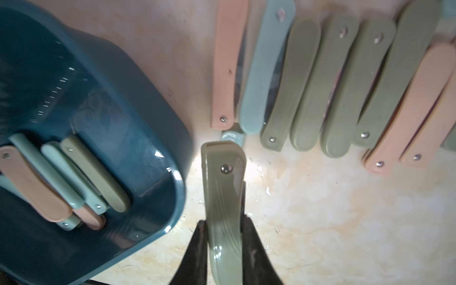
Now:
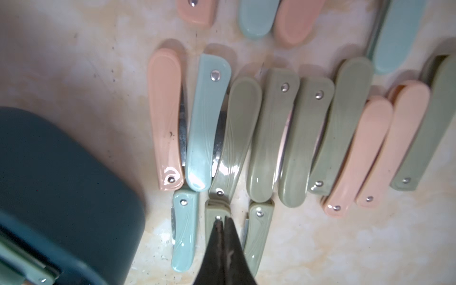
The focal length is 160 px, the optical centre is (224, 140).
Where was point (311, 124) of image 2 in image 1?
[366, 69]
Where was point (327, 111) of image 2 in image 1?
[383, 58]
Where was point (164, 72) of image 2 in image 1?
[232, 11]
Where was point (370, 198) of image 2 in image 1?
[418, 156]
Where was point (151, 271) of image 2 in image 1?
[188, 216]
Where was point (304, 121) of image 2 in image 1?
[359, 66]
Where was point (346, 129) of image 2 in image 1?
[402, 76]
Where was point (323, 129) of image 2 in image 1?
[377, 77]
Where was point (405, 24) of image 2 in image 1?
out of view
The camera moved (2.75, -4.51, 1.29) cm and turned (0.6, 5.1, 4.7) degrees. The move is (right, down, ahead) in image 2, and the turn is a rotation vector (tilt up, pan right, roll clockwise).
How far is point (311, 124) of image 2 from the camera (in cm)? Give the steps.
Match in image 1: (366, 69)
Lens distortion: small, but non-square pixels can throw off triangulation
Depth ≈ 11.5 cm
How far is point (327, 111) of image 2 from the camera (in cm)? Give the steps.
Match in image 1: (383, 58)
Lens distortion: small, but non-square pixels can throw off triangulation
Depth ≈ 11.6 cm
